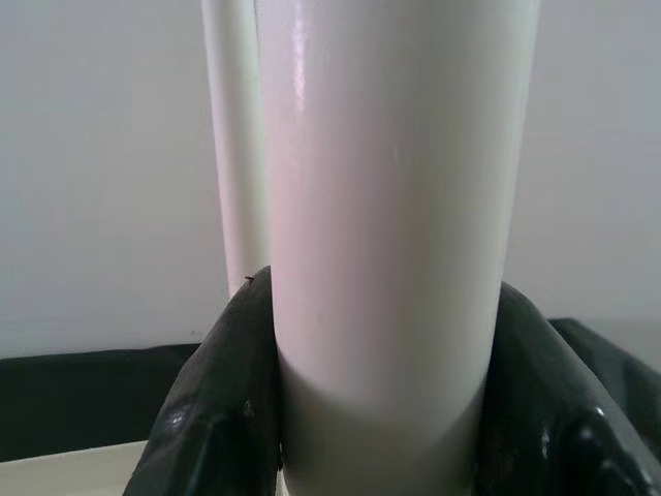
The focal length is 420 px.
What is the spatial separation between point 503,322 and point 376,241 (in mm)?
29

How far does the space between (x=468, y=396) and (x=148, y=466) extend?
4.7cm

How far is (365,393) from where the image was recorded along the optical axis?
0.197ft

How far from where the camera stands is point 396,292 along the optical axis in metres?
0.06

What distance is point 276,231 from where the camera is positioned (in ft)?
0.21

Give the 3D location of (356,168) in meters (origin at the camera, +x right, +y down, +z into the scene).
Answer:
(0.003, -0.010, 0.056)

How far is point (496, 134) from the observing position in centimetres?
5.7

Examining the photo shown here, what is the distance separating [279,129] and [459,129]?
0.03 m

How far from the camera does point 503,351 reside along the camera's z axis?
0.07 meters

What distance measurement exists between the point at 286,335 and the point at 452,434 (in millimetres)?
30

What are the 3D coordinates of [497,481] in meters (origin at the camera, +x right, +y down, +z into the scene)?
(0.025, 0.036, 0.062)

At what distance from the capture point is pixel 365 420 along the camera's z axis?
2.42 inches

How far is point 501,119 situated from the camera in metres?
0.06

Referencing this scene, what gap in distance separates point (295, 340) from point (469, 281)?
0.090ft

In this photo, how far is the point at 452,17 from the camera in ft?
0.17

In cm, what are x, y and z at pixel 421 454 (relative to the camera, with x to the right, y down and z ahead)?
(1.4, 3.2, 6.3)

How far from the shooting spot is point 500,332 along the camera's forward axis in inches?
2.65
